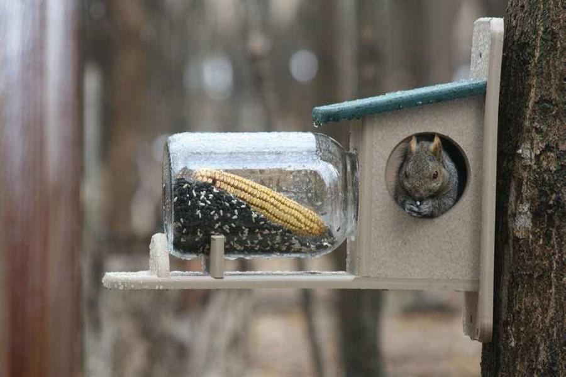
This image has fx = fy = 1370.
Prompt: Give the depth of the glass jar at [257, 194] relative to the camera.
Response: 1.70 m.

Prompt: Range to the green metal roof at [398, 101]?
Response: 1.70 m.

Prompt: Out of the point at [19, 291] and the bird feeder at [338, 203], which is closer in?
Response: The point at [19, 291].

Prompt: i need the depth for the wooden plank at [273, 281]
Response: 1.68 m.

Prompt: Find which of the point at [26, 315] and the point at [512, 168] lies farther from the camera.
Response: The point at [512, 168].

